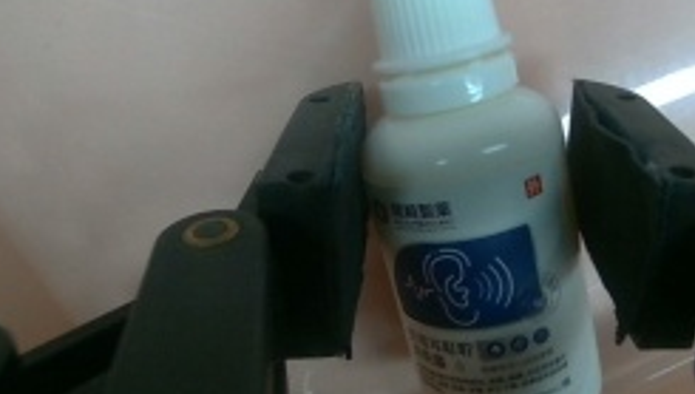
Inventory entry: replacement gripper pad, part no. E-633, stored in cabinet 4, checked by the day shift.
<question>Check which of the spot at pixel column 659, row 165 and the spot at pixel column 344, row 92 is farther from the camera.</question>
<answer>the spot at pixel column 344, row 92</answer>
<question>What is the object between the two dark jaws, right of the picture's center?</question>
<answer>A white plastic bottle</answer>
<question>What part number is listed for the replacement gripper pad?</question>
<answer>E-633</answer>
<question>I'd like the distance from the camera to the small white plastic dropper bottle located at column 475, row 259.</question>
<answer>3.4 inches</answer>
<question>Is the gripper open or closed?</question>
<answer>The gripper is open, with its jaws apart on either side of a bottle.</answer>
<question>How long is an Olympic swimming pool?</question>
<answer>50 meters</answer>
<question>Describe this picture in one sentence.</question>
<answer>A white plastic bottle with a blue label panel showing an ear sits between the dark jaws of a gripper, against a pale pinkish surface.</answer>
